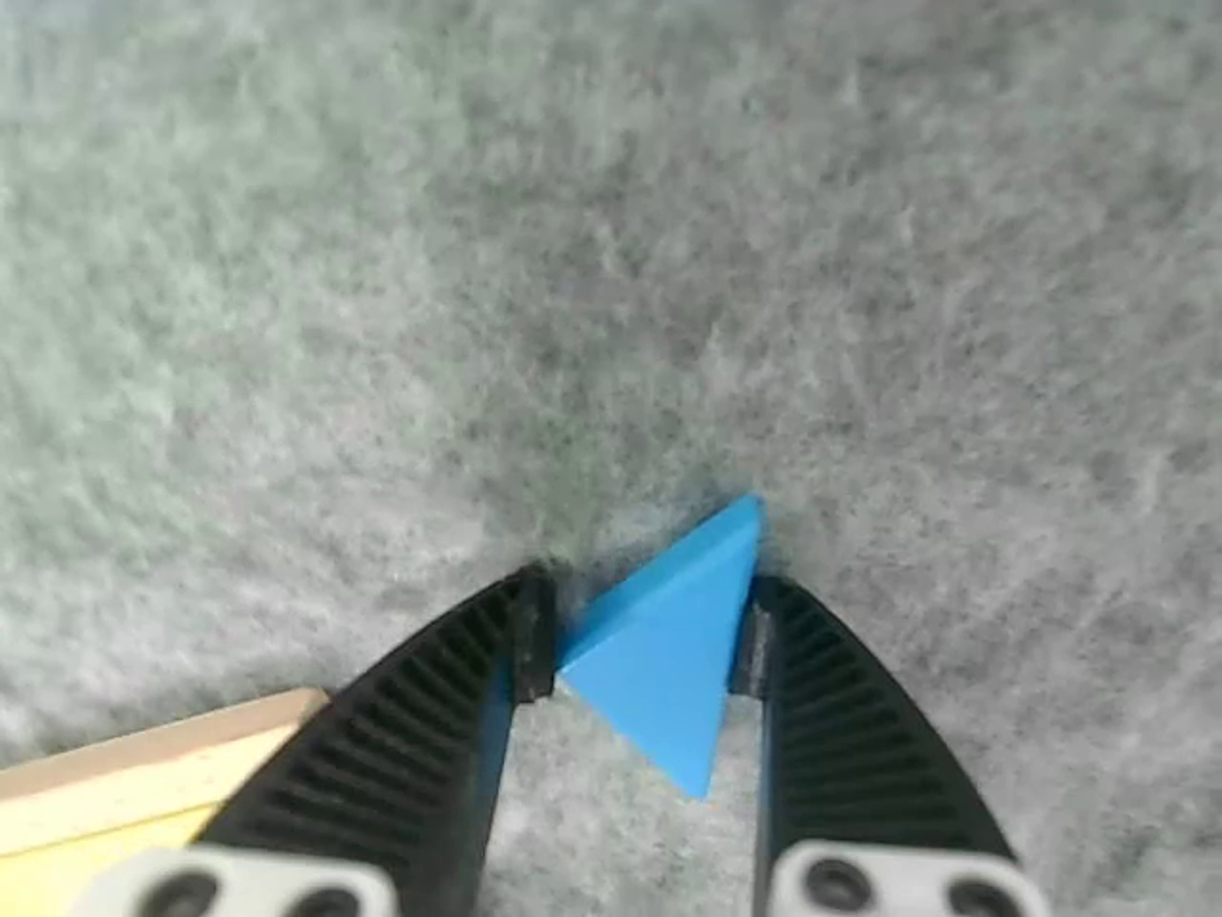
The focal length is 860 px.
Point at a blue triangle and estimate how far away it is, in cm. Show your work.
Pixel: (659, 650)
Edge pixels: (580, 615), (737, 650)
Size in pixels = √((737 - 580)² + (650 - 615)²) = 161 px
Physical size ≈ 2.0 cm
Distance = focal length · physical size / size in pixels = 860 · 2.0 / 161 = 10.7 cm
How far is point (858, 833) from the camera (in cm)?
8.0
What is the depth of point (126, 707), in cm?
12.2
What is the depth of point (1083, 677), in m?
0.116
